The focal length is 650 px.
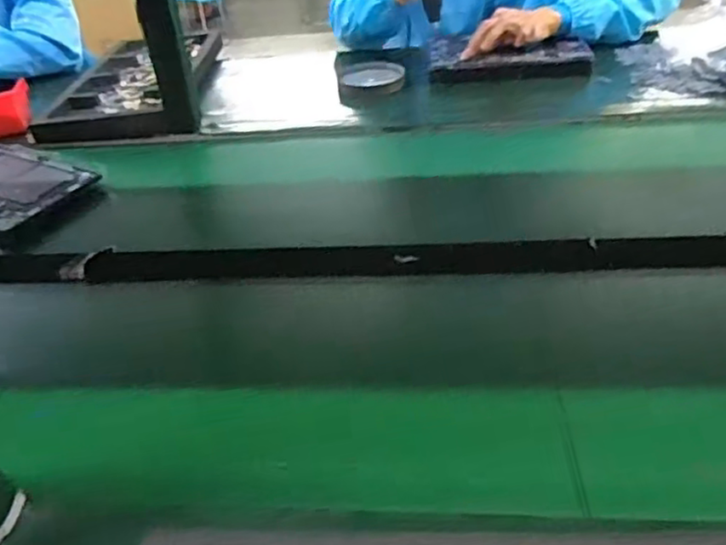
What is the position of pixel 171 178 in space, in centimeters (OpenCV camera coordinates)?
(-28.1, -13.5, 94.0)

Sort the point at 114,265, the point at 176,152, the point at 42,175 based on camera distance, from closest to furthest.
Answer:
1. the point at 114,265
2. the point at 42,175
3. the point at 176,152

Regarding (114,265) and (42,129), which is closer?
(114,265)

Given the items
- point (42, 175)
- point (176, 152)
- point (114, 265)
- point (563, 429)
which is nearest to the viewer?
point (563, 429)

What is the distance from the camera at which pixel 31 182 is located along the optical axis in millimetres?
849

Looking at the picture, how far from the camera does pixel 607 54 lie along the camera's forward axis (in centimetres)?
112.9

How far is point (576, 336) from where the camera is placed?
0.63m

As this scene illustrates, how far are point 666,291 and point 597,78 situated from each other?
0.57 meters

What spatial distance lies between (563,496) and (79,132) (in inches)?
32.93

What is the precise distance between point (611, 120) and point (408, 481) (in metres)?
0.68

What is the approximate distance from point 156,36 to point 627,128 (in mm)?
652

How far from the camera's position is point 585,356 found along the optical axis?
628mm

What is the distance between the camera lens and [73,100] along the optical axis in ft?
3.31

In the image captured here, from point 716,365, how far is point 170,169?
2.371 feet

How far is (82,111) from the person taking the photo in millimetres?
990

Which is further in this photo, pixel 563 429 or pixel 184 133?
pixel 184 133

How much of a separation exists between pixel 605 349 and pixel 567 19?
27.39 inches

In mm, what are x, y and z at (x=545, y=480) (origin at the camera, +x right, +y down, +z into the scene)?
(136, 157, 489)

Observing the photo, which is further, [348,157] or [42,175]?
[348,157]

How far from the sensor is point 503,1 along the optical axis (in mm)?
1202

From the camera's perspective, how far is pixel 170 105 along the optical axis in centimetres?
92.8

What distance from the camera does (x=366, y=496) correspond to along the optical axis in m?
0.48

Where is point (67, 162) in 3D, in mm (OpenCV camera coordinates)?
(-412, -151, 885)
